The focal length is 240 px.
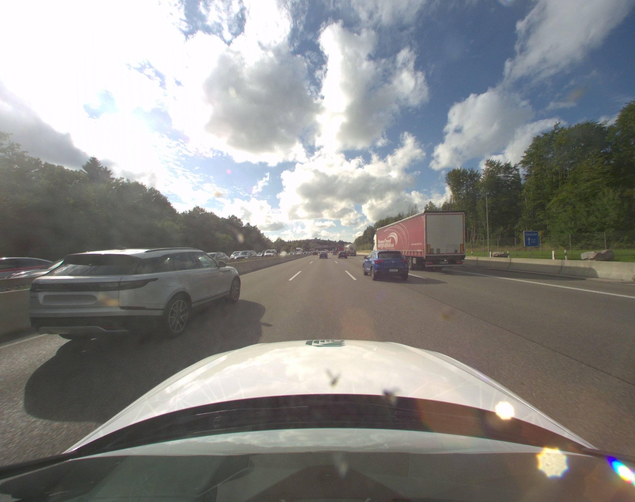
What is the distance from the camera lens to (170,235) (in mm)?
51164

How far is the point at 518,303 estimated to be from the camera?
649cm

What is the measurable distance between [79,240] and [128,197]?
1128 cm

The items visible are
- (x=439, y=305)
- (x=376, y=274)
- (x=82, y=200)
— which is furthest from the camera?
(x=82, y=200)

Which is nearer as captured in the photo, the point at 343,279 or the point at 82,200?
the point at 343,279

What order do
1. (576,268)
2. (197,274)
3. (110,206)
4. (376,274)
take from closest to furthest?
(197,274) → (376,274) → (576,268) → (110,206)

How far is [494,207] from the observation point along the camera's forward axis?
62.7 meters

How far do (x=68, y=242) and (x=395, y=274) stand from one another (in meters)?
43.4

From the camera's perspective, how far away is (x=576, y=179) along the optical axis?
137ft

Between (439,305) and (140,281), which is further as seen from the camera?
(439,305)

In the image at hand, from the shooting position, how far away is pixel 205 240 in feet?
213

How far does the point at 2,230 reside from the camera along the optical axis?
982 inches

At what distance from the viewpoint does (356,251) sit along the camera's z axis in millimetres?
66774

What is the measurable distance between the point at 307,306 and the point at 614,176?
60.6m

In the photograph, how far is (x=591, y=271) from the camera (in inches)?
452

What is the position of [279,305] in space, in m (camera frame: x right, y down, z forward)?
(-1.19, 1.56, 6.72)

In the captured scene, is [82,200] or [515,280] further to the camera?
[82,200]

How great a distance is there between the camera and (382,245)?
85.6 feet

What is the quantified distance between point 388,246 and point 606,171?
152 feet

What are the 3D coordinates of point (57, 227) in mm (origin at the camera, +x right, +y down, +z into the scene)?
(-33681, -2759, 30291)

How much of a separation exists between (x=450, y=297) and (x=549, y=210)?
5808 cm

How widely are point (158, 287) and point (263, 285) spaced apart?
7036 millimetres

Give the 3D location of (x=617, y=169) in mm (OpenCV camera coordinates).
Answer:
(49504, -13318, 39776)
